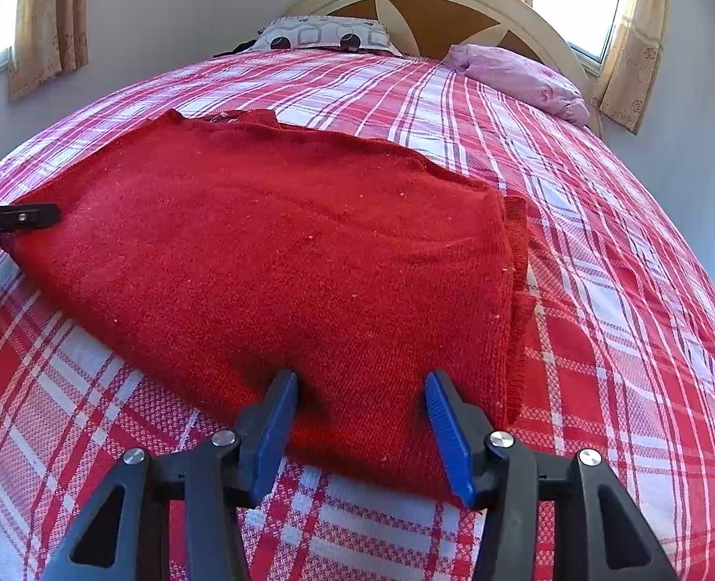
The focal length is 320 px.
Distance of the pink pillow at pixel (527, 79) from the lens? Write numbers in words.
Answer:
Thirty-three inches.
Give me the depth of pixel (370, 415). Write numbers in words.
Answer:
Four inches.
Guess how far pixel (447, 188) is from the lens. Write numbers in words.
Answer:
Nine inches.
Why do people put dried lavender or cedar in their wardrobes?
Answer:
The scent helps keep moths away and leaves clothes smelling fresh.
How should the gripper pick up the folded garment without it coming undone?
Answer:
Pinch through all the folded layers gently but firmly, then lift slowly while keeping it level.
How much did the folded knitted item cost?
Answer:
I can't tell its price from the photo.
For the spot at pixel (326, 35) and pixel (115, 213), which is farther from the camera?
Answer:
The spot at pixel (326, 35).
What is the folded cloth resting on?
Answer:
A bed with a plaid cover.
